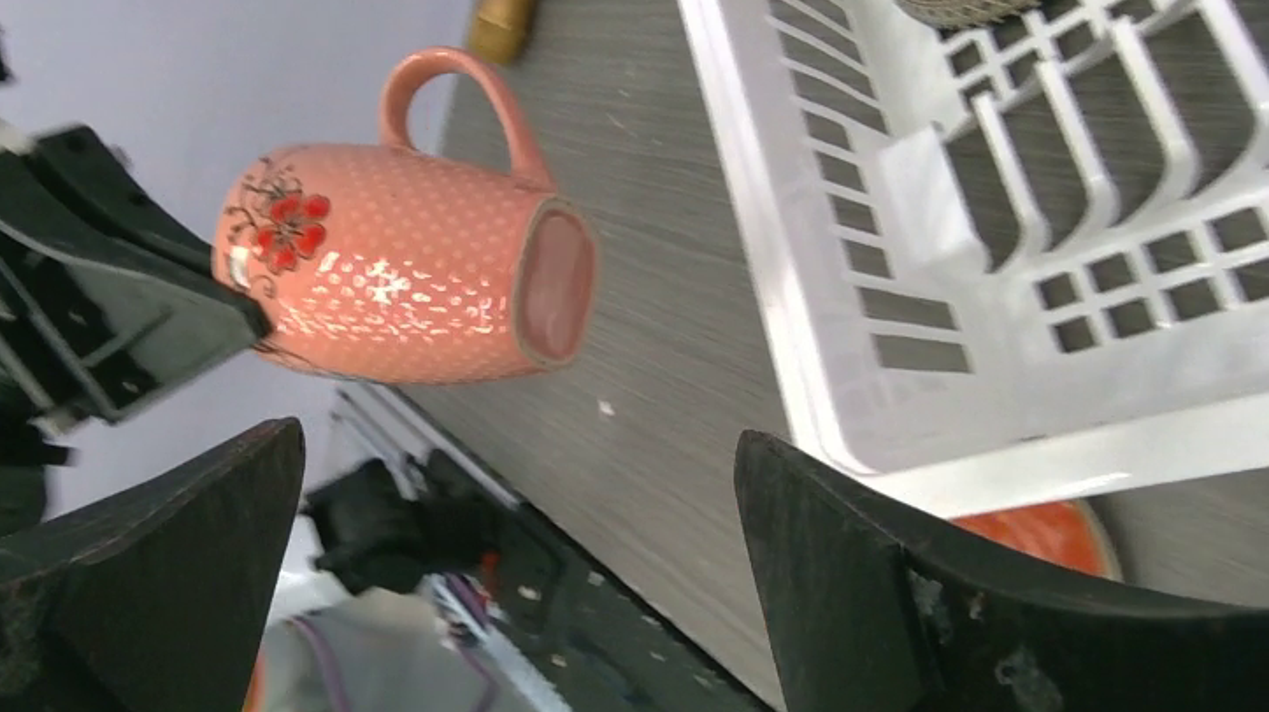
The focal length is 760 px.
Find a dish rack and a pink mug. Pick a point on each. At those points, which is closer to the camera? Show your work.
Dish rack: pixel (997, 179), depth: about 35.1 cm
Pink mug: pixel (413, 258), depth: about 21.4 cm
Compare the depths: 21.4 < 35.1
Answer: pink mug
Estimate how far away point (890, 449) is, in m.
0.245
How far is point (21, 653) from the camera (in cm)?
6.9
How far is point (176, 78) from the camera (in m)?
0.663
